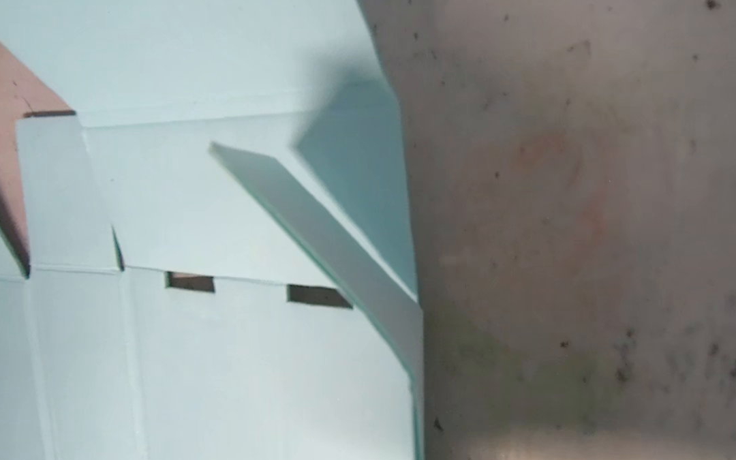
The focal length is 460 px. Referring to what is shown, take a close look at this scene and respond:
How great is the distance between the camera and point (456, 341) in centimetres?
11.6

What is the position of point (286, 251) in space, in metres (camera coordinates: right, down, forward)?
(-0.021, 0.006, 0.127)

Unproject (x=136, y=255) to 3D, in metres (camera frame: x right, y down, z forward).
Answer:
(-0.069, 0.008, 0.148)

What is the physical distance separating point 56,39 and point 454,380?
0.143 meters

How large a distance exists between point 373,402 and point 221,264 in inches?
2.21

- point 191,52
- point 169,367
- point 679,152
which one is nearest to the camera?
point 679,152

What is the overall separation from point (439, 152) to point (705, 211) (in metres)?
0.060

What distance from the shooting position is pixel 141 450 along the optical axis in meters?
0.156

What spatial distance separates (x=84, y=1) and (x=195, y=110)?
0.038m

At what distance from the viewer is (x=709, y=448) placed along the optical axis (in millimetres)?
95

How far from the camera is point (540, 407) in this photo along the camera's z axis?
4.30 inches

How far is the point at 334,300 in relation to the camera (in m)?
0.124

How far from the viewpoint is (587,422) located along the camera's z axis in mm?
105

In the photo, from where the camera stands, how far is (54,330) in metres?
0.166

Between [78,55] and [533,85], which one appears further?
[78,55]

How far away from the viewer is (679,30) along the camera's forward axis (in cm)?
9.2

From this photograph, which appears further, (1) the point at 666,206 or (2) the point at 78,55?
(2) the point at 78,55

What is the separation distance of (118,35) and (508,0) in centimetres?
10.1

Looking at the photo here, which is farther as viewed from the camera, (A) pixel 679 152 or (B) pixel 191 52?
(B) pixel 191 52

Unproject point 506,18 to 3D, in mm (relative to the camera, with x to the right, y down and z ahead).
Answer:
(32, -44, 105)

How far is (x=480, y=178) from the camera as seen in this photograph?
110 mm

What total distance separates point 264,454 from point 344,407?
3.1 centimetres

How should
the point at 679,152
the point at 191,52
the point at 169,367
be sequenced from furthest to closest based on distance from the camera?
the point at 169,367
the point at 191,52
the point at 679,152
